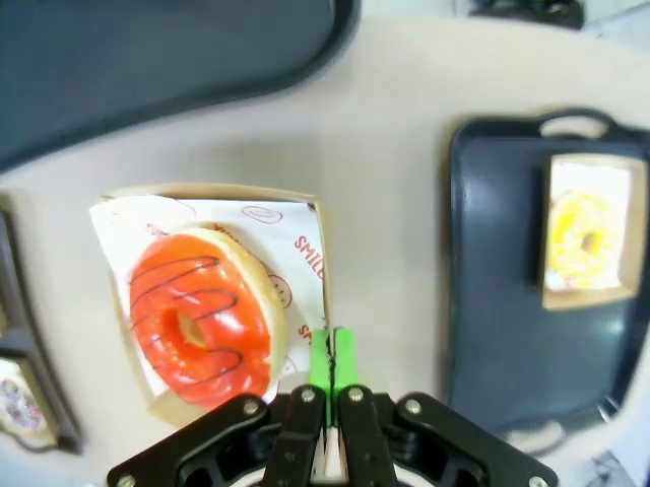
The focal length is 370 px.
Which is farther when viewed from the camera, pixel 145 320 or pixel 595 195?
pixel 595 195

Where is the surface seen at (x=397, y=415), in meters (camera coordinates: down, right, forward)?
(0.047, 0.020, 0.097)

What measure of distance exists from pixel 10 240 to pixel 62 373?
0.189 meters

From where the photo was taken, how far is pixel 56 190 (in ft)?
1.074

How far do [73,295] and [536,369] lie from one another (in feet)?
1.795

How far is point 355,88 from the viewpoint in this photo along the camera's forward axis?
0.990ft

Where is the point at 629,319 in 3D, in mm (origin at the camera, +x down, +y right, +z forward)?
(86, 386, 350)

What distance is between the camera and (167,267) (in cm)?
15.1

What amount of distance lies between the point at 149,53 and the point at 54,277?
0.909 feet

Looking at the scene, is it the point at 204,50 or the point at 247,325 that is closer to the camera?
the point at 247,325

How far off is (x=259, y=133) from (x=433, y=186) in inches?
6.44

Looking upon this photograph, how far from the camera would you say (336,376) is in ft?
0.390

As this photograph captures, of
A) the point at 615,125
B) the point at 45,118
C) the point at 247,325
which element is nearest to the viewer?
the point at 247,325

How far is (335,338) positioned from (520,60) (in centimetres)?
32.2

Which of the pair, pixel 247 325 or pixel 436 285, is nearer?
pixel 247 325

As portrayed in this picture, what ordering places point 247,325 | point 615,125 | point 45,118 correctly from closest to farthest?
point 247,325, point 615,125, point 45,118

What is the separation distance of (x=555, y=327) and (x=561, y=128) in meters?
0.214

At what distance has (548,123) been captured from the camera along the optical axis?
29.1 cm

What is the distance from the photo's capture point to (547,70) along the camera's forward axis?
28.7 cm

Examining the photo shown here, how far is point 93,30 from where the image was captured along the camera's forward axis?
28.2 cm

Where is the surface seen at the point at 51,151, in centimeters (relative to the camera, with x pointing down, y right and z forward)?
(-11.1, -30.4, 31.5)

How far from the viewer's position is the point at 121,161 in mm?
320

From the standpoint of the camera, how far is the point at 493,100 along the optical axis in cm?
29.9
